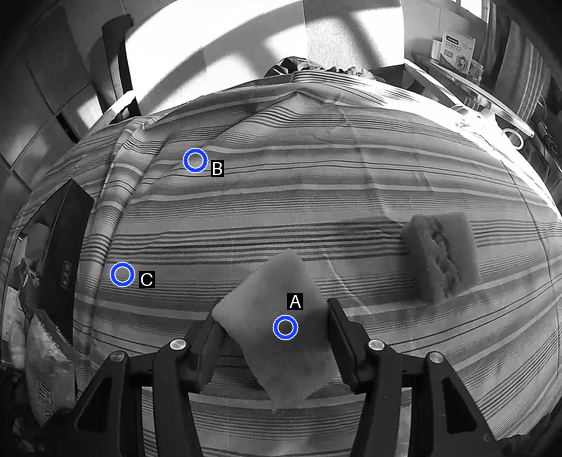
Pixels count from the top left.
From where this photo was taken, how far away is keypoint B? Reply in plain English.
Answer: I'd say 21 centimeters.
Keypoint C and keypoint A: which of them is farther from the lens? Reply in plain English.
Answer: Keypoint C is deeper.
